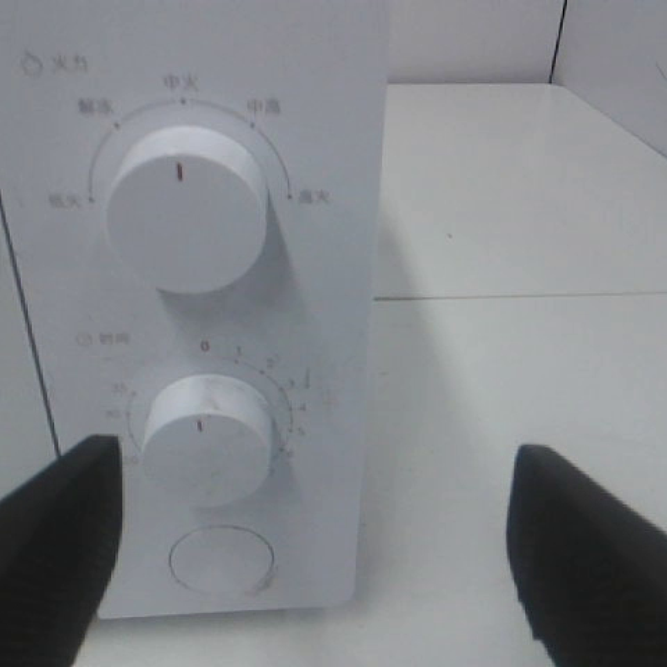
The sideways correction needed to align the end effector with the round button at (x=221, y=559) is 32 mm left.
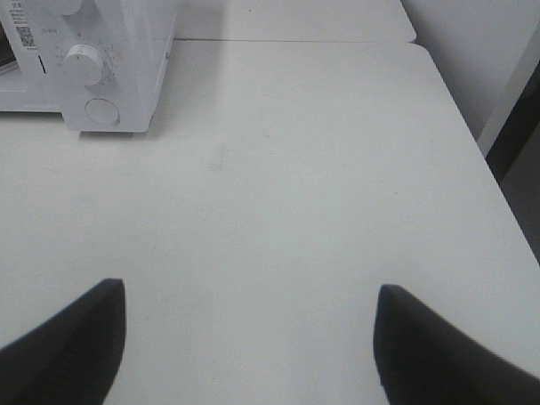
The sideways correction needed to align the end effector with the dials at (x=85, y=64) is 158 mm left.
